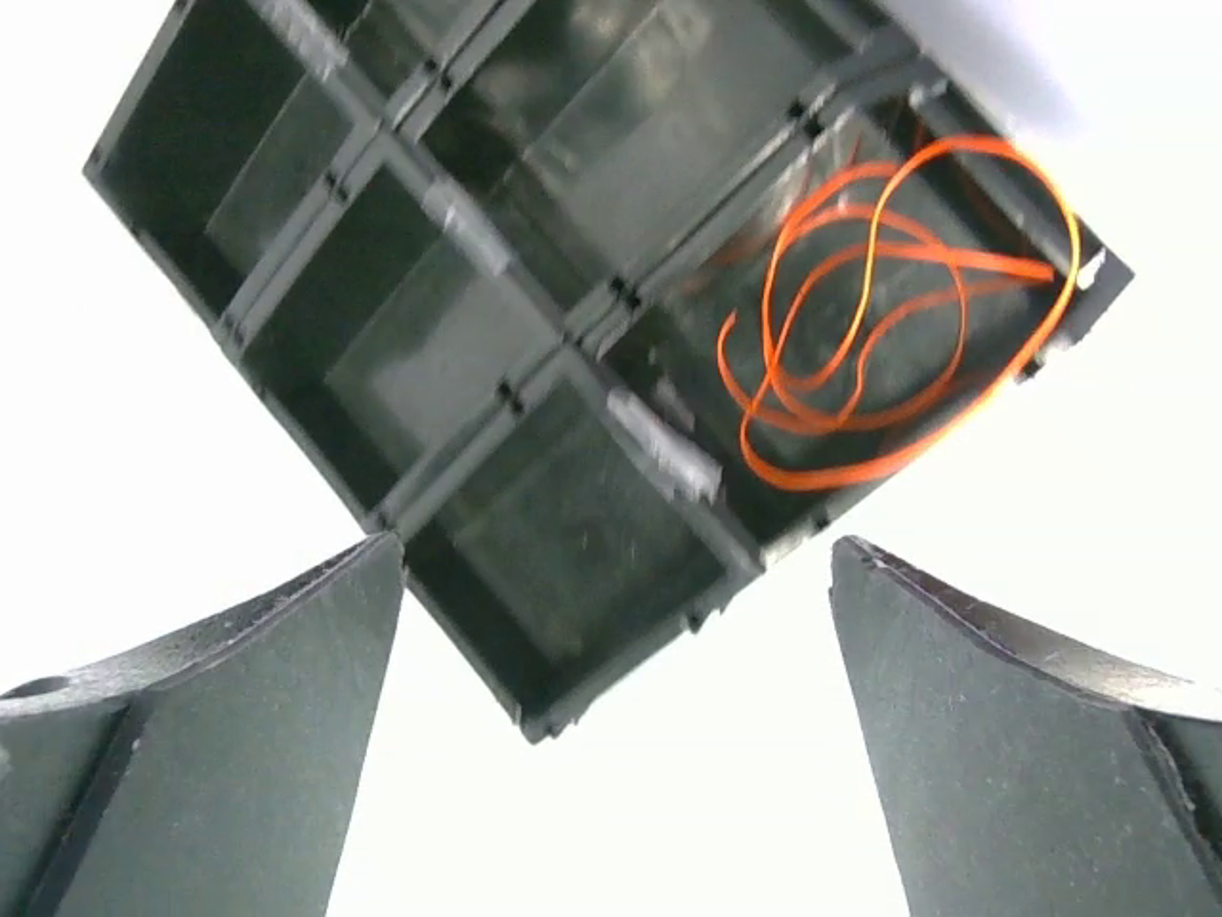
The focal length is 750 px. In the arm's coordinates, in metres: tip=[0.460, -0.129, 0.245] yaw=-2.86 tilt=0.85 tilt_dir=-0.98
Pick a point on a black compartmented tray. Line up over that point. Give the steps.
Black compartmented tray: pixel (558, 554)
Spot straight below the gripper: (774, 458)
Offset right in the image ≈ -0.111 m
Offset up in the image ≈ -0.053 m
Image right, in the arm's axes = (cos(yaw), sin(yaw)) = (cos(-2.86), sin(-2.86)) = (-0.961, -0.278)
Image up, in the arm's axes = (-sin(yaw), cos(yaw)) = (0.278, -0.961)
Move = offset right · image right + offset up · image up = -0.111 · (-0.961, -0.278) + (-0.053) · (0.278, -0.961) = (0.092, 0.082) m
Goal = tip + move = (0.460, -0.129) + (0.092, 0.082) = (0.552, -0.047) m
Length of the move = √(0.092² + 0.082²) = 0.123 m
Lined up before moving (within 0.02 m)? 0.123 ≥ 0.02, so no
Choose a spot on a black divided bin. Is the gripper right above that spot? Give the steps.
Black divided bin: pixel (468, 230)
Spot straight below the gripper: (774, 458)
Offset right in the image ≈ -0.110 m
Offset up in the image ≈ 0.097 m
Image right, in the arm's axes = (cos(yaw), sin(yaw)) = (cos(-2.86), sin(-2.86)) = (-0.961, -0.278)
Image up, in the arm's axes = (-sin(yaw), cos(yaw)) = (0.278, -0.961)
Move = offset right · image right + offset up · image up = -0.110 · (-0.961, -0.278) + 0.097 · (0.278, -0.961) = (0.133, -0.063) m
Goal = tip + move = (0.460, -0.129) + (0.133, -0.063) = (0.593, -0.192) m
Length of the move = √(0.133² + (-0.063)²) = 0.147 m
Lined up (within 0.02 m)? 0.147 ≥ 0.02, so no
